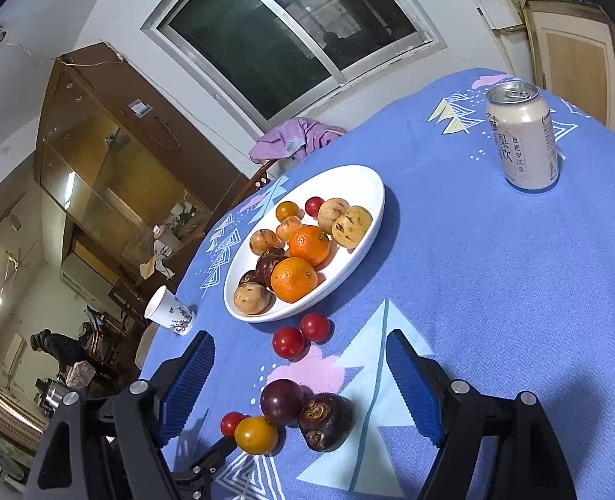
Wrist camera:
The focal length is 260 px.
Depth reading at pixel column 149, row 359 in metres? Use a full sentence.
The estimated depth of pixel column 149, row 359 from the camera is 0.466m.

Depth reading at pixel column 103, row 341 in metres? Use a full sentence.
The estimated depth of pixel column 103, row 341 from the camera is 2.507m.

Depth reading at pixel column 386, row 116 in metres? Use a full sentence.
The estimated depth of pixel column 386, row 116 from the camera is 0.479m.

